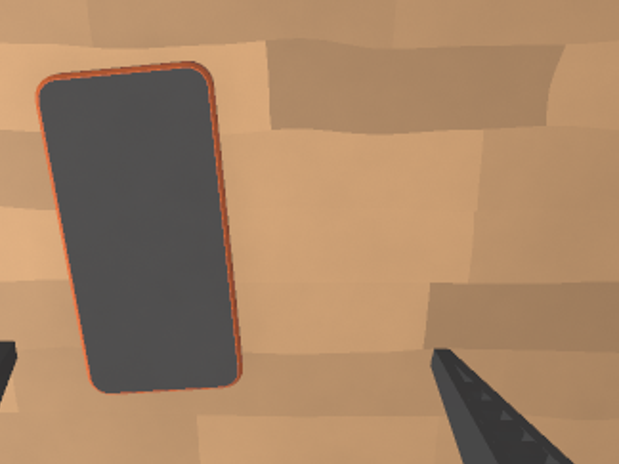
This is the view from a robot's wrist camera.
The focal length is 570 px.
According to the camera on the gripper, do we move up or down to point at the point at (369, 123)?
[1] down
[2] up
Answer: 2
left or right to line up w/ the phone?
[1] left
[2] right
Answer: 1
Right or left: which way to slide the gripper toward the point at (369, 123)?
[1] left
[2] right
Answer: 2
